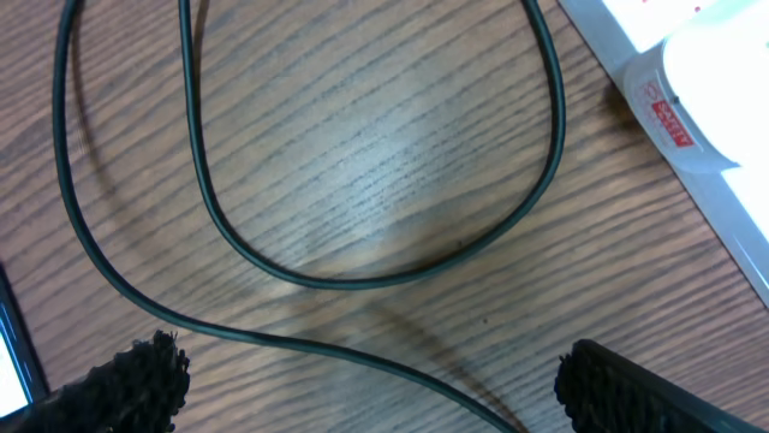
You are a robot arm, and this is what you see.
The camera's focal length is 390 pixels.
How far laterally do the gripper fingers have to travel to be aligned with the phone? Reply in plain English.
The sideways correction needed to align the end effector with the phone is 167 millimetres left.
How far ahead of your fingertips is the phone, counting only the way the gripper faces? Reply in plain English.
The approach depth from the fingertips to the phone is about 59 millimetres.
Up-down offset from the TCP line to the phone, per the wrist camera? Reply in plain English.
The gripper's vertical error to the phone, expressed in its own frame, is 73 millimetres down.
